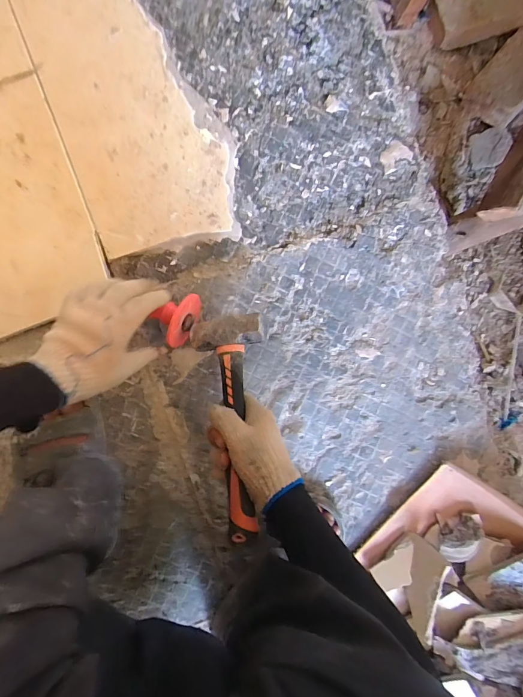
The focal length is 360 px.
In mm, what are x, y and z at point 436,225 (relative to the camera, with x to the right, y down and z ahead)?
(268, -188, 555)

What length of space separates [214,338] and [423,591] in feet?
1.619

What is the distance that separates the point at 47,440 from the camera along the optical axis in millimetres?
480

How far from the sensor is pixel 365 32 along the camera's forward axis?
53.5 centimetres

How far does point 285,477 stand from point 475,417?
0.370 meters

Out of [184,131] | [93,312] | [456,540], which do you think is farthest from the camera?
[456,540]

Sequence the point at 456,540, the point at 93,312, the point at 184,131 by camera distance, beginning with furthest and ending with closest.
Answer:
1. the point at 456,540
2. the point at 184,131
3. the point at 93,312

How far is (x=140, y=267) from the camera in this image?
529 millimetres

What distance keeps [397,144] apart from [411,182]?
2.33 inches

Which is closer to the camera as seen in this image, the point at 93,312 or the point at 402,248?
the point at 93,312

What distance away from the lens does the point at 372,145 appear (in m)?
0.544

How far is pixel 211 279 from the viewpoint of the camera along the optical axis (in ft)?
1.768

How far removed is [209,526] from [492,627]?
446 mm

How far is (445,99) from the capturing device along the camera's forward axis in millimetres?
622

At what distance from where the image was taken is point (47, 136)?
0.502m

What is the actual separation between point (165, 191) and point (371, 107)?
33.1 cm

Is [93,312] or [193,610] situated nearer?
[93,312]

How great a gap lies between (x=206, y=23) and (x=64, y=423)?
0.599 metres

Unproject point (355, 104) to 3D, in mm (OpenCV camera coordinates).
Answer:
(140, -363, 540)

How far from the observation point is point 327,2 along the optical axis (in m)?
0.530

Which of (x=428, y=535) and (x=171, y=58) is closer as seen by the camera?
(x=171, y=58)

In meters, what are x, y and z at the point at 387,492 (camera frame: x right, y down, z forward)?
(0.201, 0.230, 0.582)

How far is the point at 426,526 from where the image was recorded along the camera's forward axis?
1.905 feet
